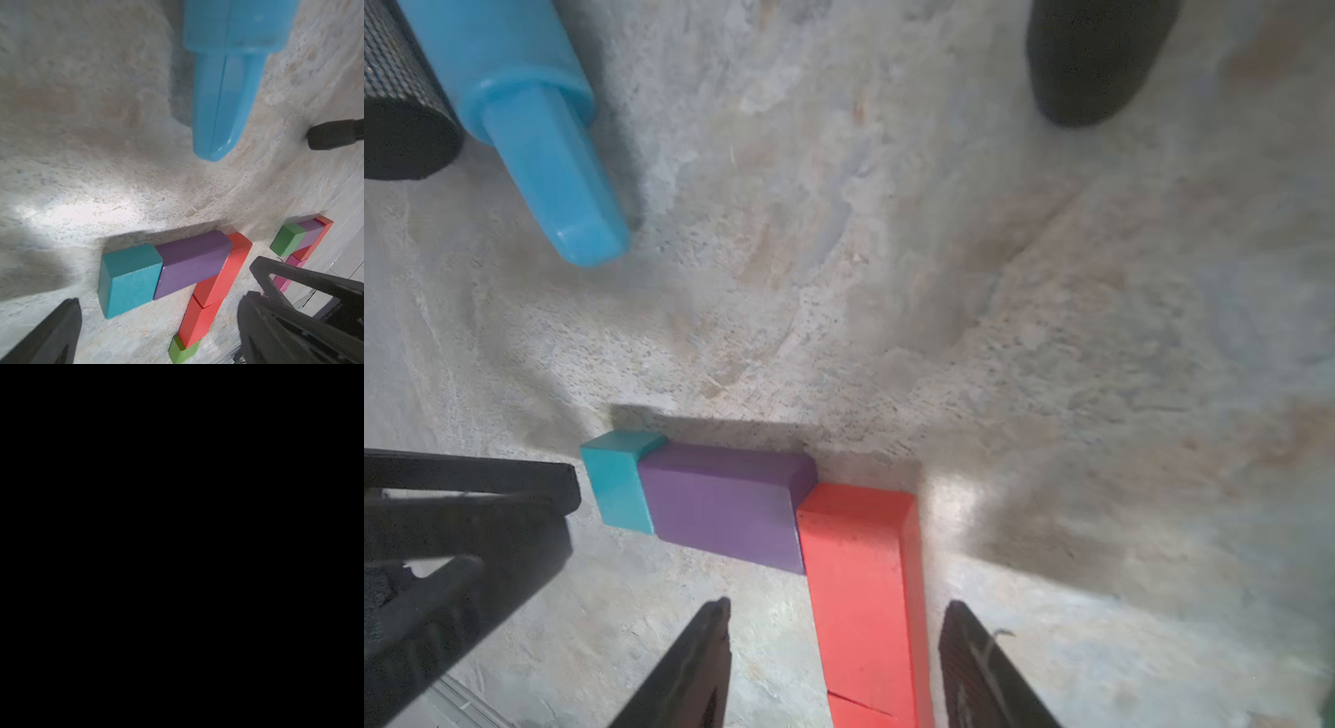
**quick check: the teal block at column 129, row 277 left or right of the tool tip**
Left

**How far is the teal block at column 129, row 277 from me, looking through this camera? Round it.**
10 centimeters

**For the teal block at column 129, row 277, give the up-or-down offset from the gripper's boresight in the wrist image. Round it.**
Up 1 centimeter

